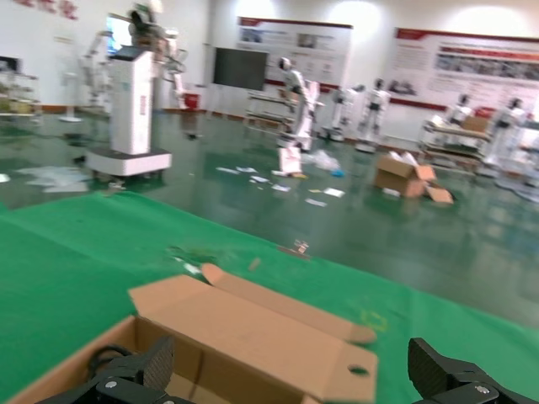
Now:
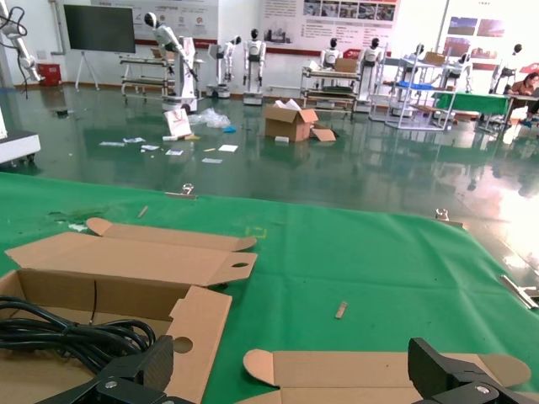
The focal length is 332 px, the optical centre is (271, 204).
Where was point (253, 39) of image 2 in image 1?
[377, 89]
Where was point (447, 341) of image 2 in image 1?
out of view
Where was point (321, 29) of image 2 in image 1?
[452, 84]
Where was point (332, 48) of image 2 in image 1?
[461, 104]
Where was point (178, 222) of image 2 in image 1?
[288, 285]
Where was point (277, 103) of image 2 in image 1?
[392, 154]
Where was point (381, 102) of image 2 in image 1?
[513, 168]
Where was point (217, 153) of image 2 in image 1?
[322, 195]
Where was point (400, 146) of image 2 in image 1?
[530, 221]
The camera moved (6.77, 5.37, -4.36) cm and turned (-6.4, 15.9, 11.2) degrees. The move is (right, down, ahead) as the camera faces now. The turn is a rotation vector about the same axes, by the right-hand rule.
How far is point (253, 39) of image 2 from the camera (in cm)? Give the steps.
In image 1: (377, 89)
Lens distortion: small
Without the rotation = (377, 89) rotated by (6.4, -15.9, -11.2) degrees = (257, 41)
Disparity in x = 257 − 253 = 4 px, too small to triangulate
Depth by eye ≈ 555.1 cm
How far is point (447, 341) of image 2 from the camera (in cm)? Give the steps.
In image 1: out of view, so can't triangulate
Depth by eye ≈ 40.6 cm
